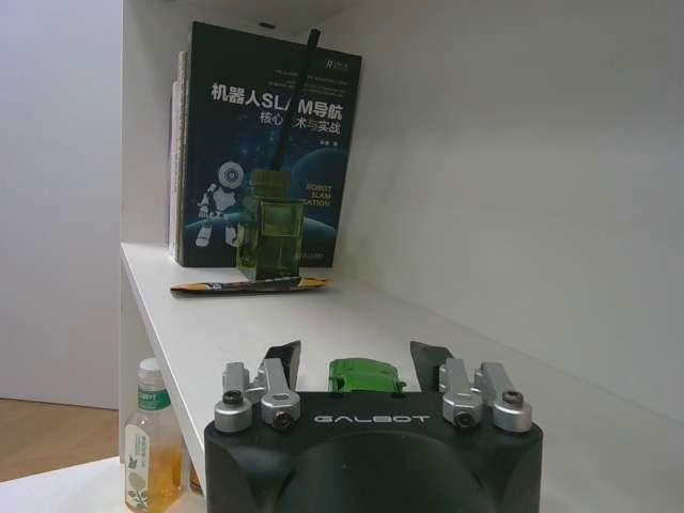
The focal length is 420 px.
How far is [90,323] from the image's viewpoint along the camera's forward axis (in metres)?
1.335

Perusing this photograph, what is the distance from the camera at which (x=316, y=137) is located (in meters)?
0.520

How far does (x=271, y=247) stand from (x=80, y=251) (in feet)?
3.694

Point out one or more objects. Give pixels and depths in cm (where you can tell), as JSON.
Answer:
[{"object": "green diffuser bottle", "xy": [269, 234], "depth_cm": 42.2}, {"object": "dark book cover", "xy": [276, 150]}, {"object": "green toy car", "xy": [362, 376], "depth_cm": 21.5}]

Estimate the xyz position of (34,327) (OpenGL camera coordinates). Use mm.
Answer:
(-945, -212, -1299)

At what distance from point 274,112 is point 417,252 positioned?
0.237 m

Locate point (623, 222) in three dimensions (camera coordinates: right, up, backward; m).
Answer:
(0.183, 0.024, -0.265)

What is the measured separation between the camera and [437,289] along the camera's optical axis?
0.401m

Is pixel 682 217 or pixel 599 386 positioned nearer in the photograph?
pixel 682 217

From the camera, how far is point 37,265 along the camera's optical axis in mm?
1262

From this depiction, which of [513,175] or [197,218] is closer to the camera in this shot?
[513,175]

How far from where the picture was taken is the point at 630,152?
26.1 centimetres

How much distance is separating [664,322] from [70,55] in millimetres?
1426

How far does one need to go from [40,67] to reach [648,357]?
1.456 metres

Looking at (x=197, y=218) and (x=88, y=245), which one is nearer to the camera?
(x=197, y=218)

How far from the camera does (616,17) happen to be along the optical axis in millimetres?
266

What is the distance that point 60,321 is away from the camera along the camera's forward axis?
131.5cm

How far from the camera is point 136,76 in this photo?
1.670 feet
